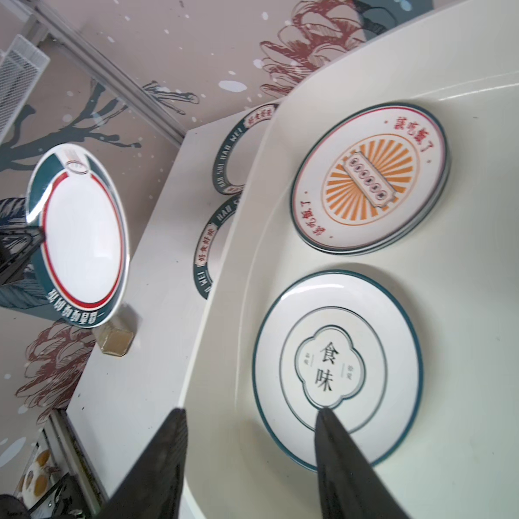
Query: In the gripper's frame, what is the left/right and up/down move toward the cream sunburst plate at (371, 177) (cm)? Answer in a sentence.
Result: Lining the jaws up with the cream sunburst plate at (371, 177) requires a translation of 13.9 centimetres right and 1.3 centimetres up.
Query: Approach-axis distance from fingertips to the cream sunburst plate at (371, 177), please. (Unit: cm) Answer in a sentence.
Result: Moving straight along its axis, the tool tip reaches the level of the cream sunburst plate at (371, 177) after 27.9 centimetres.
